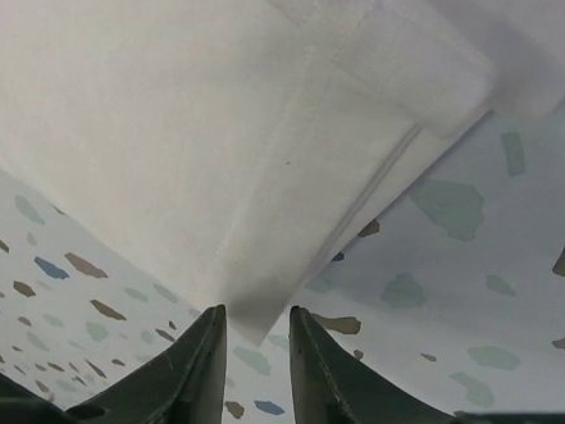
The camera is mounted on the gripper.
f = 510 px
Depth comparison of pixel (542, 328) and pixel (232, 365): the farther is pixel (232, 365).
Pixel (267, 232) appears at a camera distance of 146 millimeters.
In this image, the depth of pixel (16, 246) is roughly 225 millimeters.
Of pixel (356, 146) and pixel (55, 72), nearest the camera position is pixel (356, 146).
